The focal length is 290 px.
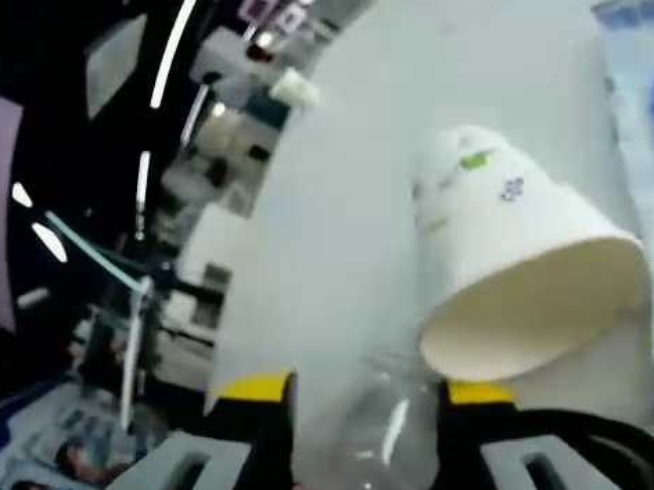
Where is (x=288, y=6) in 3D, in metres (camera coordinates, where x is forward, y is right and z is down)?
(2.356, -0.493, -2.526)

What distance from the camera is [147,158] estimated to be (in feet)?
12.68

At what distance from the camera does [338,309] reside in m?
0.21

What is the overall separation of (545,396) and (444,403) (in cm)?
4.6

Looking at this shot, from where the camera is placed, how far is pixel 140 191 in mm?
3953

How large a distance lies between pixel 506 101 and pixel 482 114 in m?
0.02

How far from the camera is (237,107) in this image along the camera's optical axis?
3166 mm

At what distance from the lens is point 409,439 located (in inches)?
4.71

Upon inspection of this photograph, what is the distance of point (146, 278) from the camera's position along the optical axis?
0.45 metres

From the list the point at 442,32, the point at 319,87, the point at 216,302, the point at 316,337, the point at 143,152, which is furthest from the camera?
the point at 143,152

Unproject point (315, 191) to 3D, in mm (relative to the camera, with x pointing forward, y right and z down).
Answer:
(340, -14, -62)

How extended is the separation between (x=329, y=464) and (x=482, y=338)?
0.15 m

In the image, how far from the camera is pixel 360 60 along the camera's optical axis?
0.44 metres

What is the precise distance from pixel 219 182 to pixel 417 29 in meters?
4.46

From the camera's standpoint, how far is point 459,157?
0.08 metres

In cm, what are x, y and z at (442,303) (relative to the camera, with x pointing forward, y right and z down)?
(6.0, 2.5, 1.3)

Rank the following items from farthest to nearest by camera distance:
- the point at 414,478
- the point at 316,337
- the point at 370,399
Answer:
1. the point at 316,337
2. the point at 370,399
3. the point at 414,478

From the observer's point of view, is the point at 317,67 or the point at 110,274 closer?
the point at 110,274

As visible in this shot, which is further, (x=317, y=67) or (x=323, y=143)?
(x=317, y=67)

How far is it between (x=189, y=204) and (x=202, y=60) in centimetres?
223.2

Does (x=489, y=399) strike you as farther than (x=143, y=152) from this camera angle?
No

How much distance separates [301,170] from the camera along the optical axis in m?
0.42

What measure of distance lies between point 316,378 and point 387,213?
0.13m
